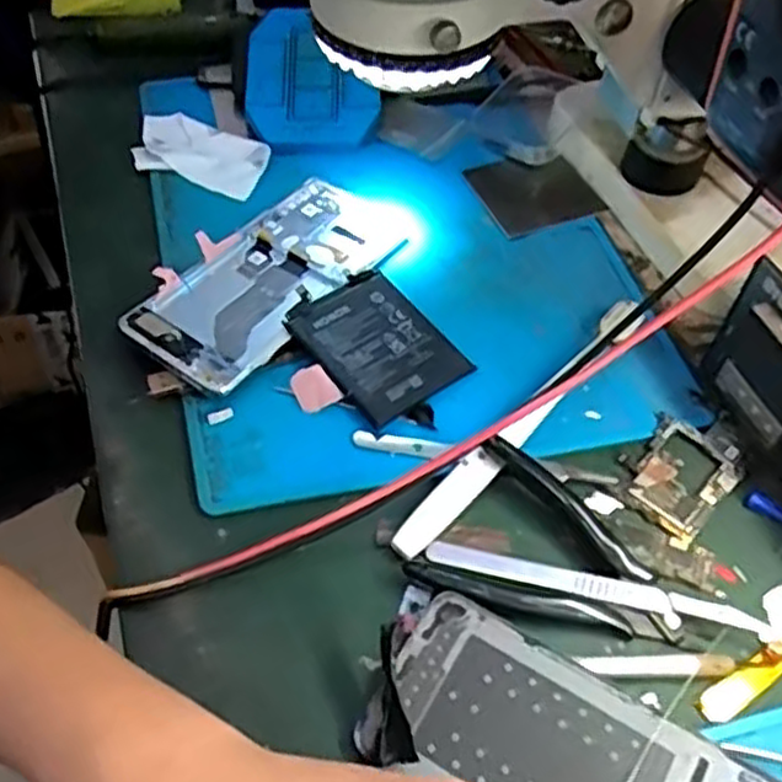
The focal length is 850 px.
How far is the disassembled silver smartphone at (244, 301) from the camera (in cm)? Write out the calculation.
Edges: (164, 364), (371, 201)
Actual size across the line of sight ≈ 14.3 cm
Apparent size = √((371 − 164)² + (364 − 201)²) = 263 px
Distance = focal length × actual size ÷ apparent size = 850 × 14.3 ÷ 263 = 46.2 cm
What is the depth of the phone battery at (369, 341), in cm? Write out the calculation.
Edges: (330, 292), (425, 403)
Actual size across the line of sight ≈ 7.3 cm
Apparent size = √((425 − 330)² + (403 − 292)²) = 146 px
Distance = focal length × actual size ÷ apparent size = 850 × 7.3 ÷ 146 = 42.5 cm
